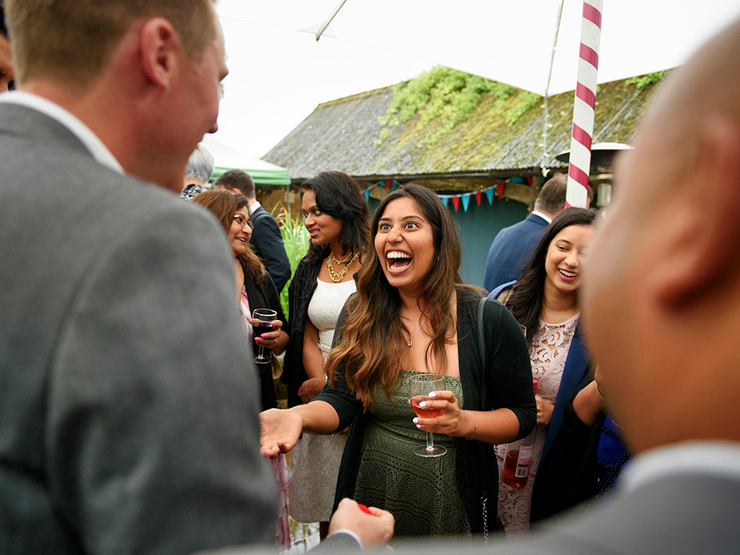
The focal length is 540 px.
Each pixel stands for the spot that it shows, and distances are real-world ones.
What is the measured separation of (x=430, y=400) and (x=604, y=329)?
1602mm

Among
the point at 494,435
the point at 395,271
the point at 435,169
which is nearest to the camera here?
the point at 494,435

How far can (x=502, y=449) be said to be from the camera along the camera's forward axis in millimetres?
2943

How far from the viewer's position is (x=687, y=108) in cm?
45

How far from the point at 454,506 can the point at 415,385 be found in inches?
22.3

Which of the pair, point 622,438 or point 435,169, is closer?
point 622,438

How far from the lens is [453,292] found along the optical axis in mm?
2685

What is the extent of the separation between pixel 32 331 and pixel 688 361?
2.47 feet

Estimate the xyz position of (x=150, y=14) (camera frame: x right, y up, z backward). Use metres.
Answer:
(-0.37, 0.45, -0.91)

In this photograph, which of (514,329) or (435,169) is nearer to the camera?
(514,329)

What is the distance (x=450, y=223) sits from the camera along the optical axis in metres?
2.84

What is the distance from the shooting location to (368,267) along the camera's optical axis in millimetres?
2879

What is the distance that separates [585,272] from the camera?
22.1 inches

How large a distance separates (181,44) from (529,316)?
2630 millimetres

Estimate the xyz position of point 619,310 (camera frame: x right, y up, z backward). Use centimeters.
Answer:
(23, -3, -49)

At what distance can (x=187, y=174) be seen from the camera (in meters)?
4.57

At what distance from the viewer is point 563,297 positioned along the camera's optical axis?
3.15m

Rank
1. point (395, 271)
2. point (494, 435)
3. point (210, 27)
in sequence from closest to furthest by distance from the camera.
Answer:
point (210, 27) < point (494, 435) < point (395, 271)

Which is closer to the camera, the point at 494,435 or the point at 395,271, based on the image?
the point at 494,435

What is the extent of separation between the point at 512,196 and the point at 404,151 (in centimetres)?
387

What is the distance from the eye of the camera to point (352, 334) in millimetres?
2629

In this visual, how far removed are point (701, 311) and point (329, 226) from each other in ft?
12.4

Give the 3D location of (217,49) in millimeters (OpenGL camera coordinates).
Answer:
(-293, 437, -1030)
